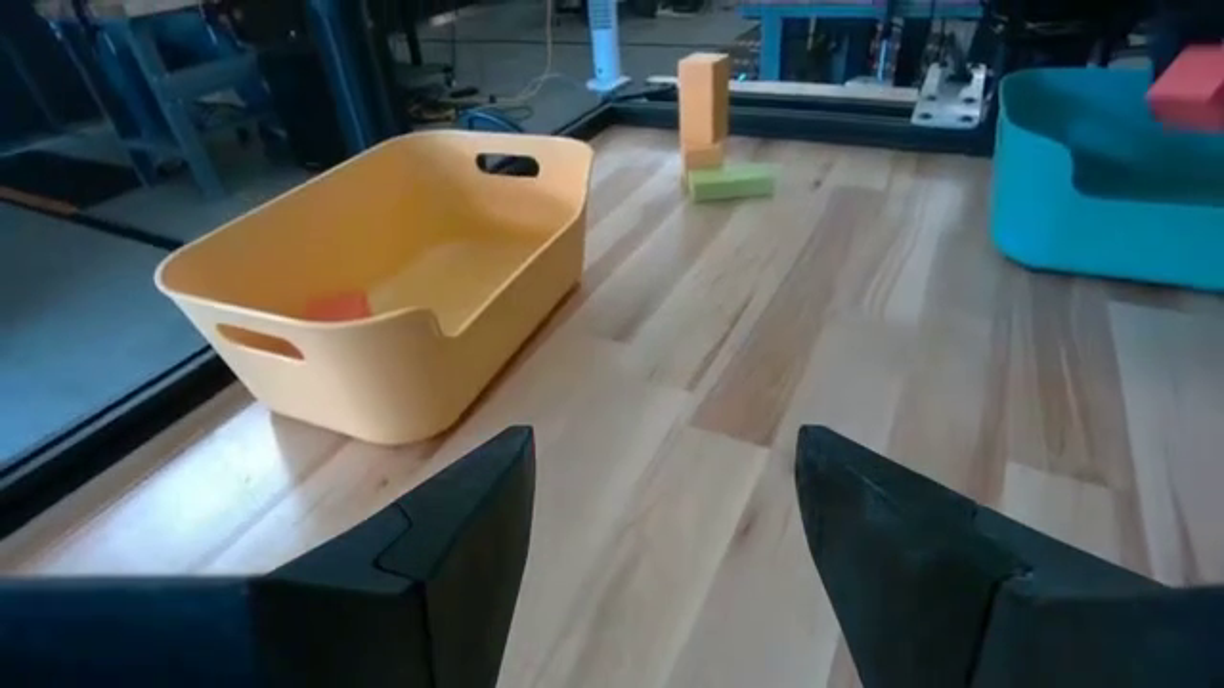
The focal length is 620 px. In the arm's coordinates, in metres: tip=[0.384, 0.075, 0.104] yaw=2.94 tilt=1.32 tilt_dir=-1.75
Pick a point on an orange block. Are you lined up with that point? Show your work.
Orange block: pixel (702, 69)
Where the gripper would land if lowered straight down: below the image
Gap right in the image ≈ 0.052 m
Gap up in the image ≈ 0.412 m
Image right, in the arm's axes = (cos(yaw), sin(yaw)) = (cos(2.94), sin(2.94)) = (-0.980, 0.200)
Image up, in the arm's axes = (-sin(yaw), cos(yaw)) = (-0.200, -0.980)
Move = gap right × image right + gap up × image up = 0.052 × (-0.980, 0.200) + 0.412 × (-0.200, -0.980) = (-0.133, -0.393) m
Goal = tip + move = (0.384, 0.075) + (-0.133, -0.393) = (0.251, -0.318) m
Length of the move = √((-0.133)² + (-0.393)²) = 0.415 m
Lined up (within 0.02 m)? 0.415 ≥ 0.02, so no
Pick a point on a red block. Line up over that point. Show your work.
Red block: pixel (1188, 88)
Where the gripper would land if lowered straight down: below the image
Gap right in the image ≈ 0.263 m
Gap up in the image ≈ 0.233 m
Image right, in the arm's axes = (cos(yaw), sin(yaw)) = (cos(2.94), sin(2.94)) = (-0.980, 0.200)
Image up, in the arm's axes = (-sin(yaw), cos(yaw)) = (-0.200, -0.980)
Move = gap right × image right + gap up × image up = 0.263 × (-0.980, 0.200) + 0.233 × (-0.200, -0.980) = (-0.304, -0.176) m
Goal = tip + move = (0.384, 0.075) + (-0.304, -0.176) = (0.080, -0.101) m
Length of the move = √((-0.304)² + (-0.176)²) = 0.351 m
Already lined up (within 0.02 m)? 0.351 ≥ 0.02, so no
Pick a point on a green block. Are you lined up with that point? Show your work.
Green block: pixel (741, 180)
Where the gripper would land if lowered straight down: below the image
Gap right in the image ≈ 0.075 m
Gap up in the image ≈ 0.377 m
Image right, in the arm's axes = (cos(yaw), sin(yaw)) = (cos(2.94), sin(2.94)) = (-0.980, 0.200)
Image up, in the arm's axes = (-sin(yaw), cos(yaw)) = (-0.200, -0.980)
Move = gap right × image right + gap up × image up = 0.075 × (-0.980, 0.200) + 0.377 × (-0.200, -0.980) = (-0.149, -0.354) m
Goal = tip + move = (0.384, 0.075) + (-0.149, -0.354) = (0.235, -0.279) m
Length of the move = √((-0.149)² + (-0.354)²) = 0.384 m
Lined up (within 0.02 m)? 0.384 ≥ 0.02, so no
